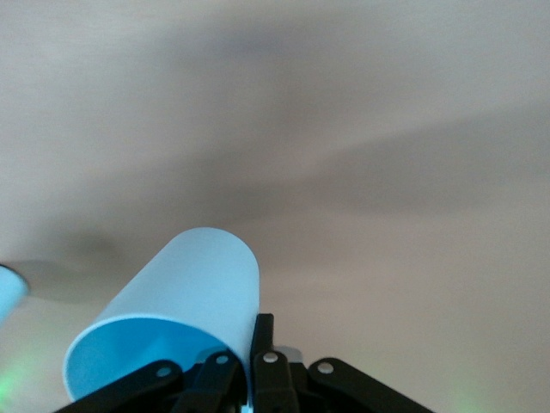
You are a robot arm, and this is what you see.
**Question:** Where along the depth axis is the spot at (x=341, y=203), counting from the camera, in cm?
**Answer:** The camera is 29.2 centimetres from the spot at (x=341, y=203).

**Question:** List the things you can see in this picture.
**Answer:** Two light blue cups, black gripper, pale surface

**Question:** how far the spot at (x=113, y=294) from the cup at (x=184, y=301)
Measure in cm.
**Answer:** It comes to 36.0 centimetres.

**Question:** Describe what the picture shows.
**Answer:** A black gripper is at a light blue cup lying on its side on a pale, shadowed surface, with part of another light blue object at the left edge.

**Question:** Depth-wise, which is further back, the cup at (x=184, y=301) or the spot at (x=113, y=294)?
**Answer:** The spot at (x=113, y=294) is deeper.

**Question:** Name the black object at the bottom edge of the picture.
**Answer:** A robot gripper

